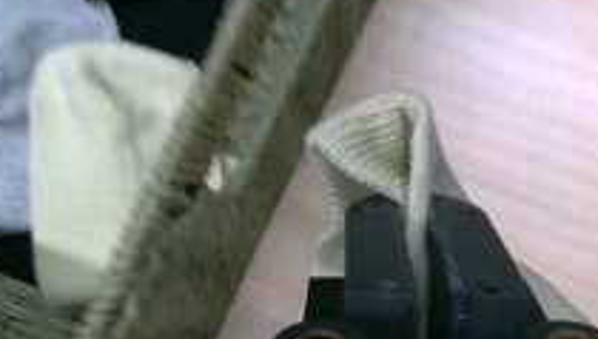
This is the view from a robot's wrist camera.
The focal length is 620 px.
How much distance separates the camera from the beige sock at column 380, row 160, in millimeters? Its depth is about 140 mm.
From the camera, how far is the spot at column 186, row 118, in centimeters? Approximately 14.7 cm.
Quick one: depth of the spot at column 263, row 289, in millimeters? 258 mm or so.
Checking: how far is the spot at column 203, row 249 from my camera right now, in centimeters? About 18.8 cm from the camera.
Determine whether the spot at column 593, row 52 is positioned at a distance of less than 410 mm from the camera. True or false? True.
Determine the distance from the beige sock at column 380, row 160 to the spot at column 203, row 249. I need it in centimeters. The distance is about 7.1 cm.
